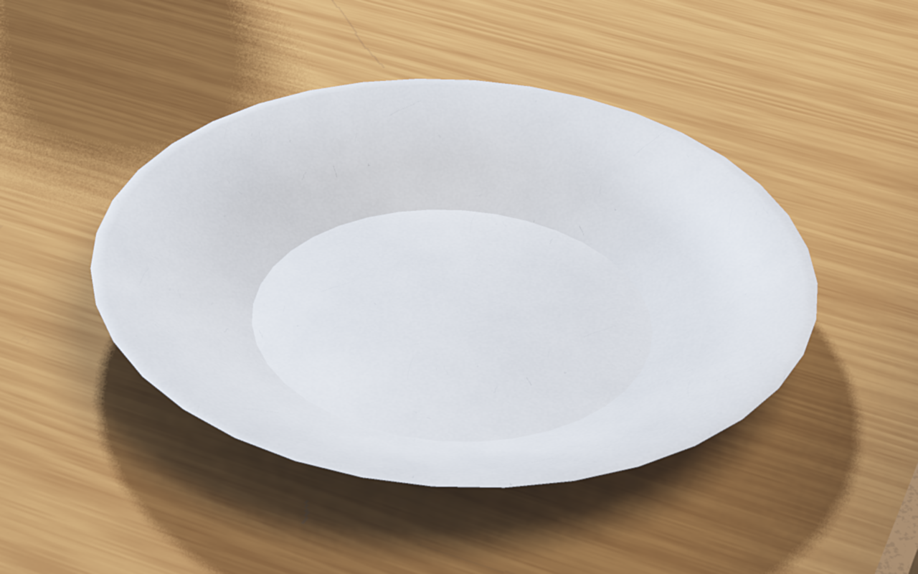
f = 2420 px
need distance the spot at (653, 366) to the plate near (454, 283)
Roughly is fine. Write numbers in words.
Answer: six centimetres
Is it the case that the spot at (94, 144) lies farther from the camera than the spot at (513, 468)? Reply YES or NO.
Answer: YES
What is the distance between the camera and the plate near (454, 283)? Roughly is fine. Write numbers in words.
Answer: fifty-seven centimetres
If I'm looking through this camera, how far away is the spot at (716, 11)? Roughly is fine. Write numbers in words.
Answer: seventy centimetres
how far the spot at (94, 144) from the spot at (513, 468)
Roughly is fine. Write numbers in words.
Answer: eighteen centimetres
Which is more close to camera, the spot at (395, 189) or the spot at (773, 516)?
Answer: the spot at (773, 516)
camera to the spot at (483, 308) distance pls
Roughly is fine. Write numbers in words.
Answer: fifty-seven centimetres
